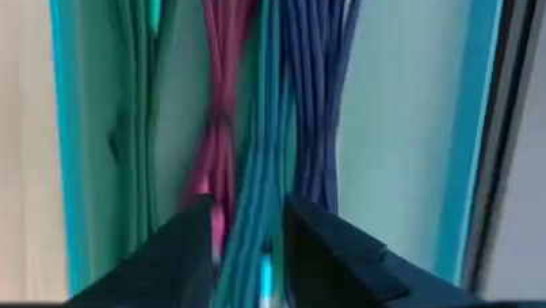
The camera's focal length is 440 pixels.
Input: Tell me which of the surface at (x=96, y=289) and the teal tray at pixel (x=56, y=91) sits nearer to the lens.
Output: The surface at (x=96, y=289).
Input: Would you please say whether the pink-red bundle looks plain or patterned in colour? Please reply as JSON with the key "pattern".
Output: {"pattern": "plain"}
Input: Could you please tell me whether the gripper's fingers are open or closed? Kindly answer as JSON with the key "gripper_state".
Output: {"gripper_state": "open"}
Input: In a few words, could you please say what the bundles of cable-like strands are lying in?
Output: A shallow teal-edged tray
